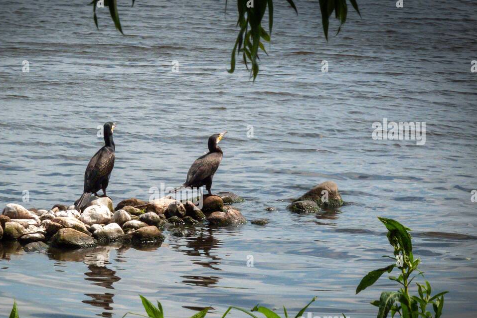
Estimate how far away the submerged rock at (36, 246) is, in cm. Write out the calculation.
Edge pixels: (23, 249), (48, 245)
Actual size: about 27.2 cm
Apparent size = sqrt((48 - 23)^2 + (249 - 245)^2) = 25 px
Focal length: about 1340 px
Depth = focal length * actual size / apparent size = 1340 * 27.2 / 25 = 1457.9 cm
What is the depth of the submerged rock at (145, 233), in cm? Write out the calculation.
Edge pixels: (130, 236), (164, 236)
Actual size: about 37.3 cm
Apparent size = 164 - 130 = 34 px
Depth = focal length * actual size / apparent size = 1340 * 37.3 / 34 = 1470.1 cm
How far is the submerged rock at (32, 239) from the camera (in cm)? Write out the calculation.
Edge pixels: (19, 240), (45, 236)
Actual size: about 28.9 cm
Apparent size = sqrt((45 - 19)^2 + (240 - 236)^2) = 26 px
Depth = focal length * actual size / apparent size = 1340 * 28.9 / 26 = 1489.5 cm
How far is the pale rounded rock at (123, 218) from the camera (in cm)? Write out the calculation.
Edge pixels: (114, 221), (128, 212)
Actual size: about 20.1 cm
Apparent size = sqrt((128 - 114)^2 + (221 - 212)^2) = 17 px
Depth = focal length * actual size / apparent size = 1340 * 20.1 / 17 = 1584.4 cm
